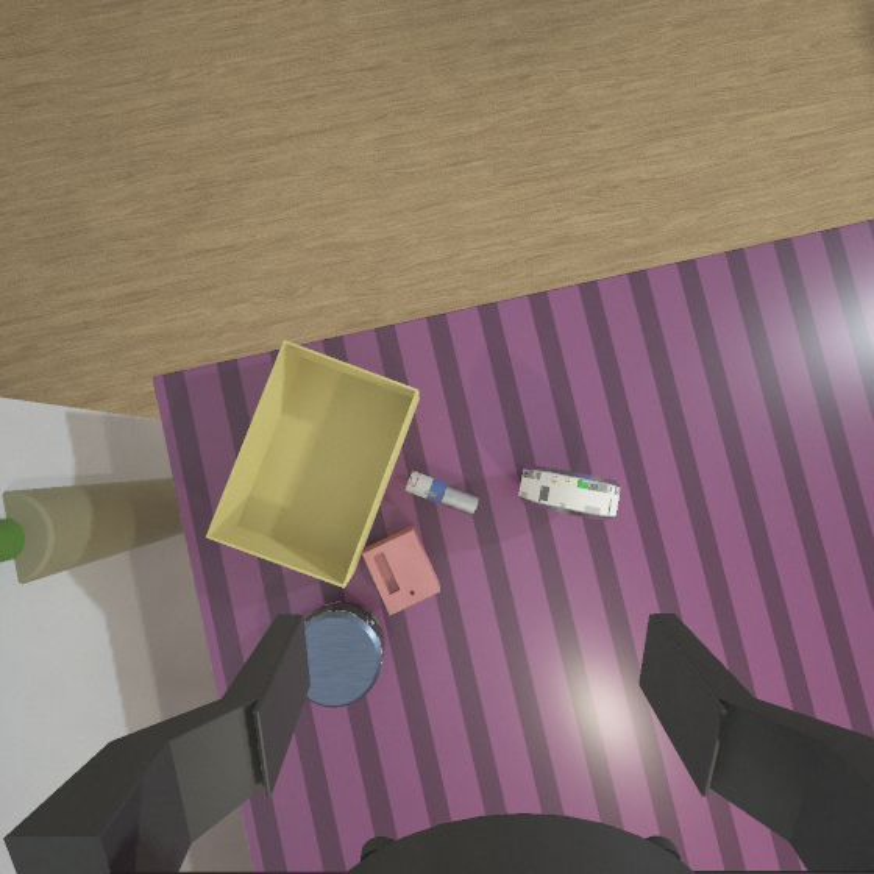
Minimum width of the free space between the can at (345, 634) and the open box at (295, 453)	1in
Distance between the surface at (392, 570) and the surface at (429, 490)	3in
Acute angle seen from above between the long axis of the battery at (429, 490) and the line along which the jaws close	21 degrees
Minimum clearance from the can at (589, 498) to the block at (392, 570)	4in
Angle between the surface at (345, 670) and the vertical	90 degrees
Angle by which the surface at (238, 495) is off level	90 degrees
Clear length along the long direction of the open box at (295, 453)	7in
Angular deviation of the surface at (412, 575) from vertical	90 degrees
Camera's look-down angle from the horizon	87 degrees
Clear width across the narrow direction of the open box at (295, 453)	5in
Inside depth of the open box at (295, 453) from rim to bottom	2in
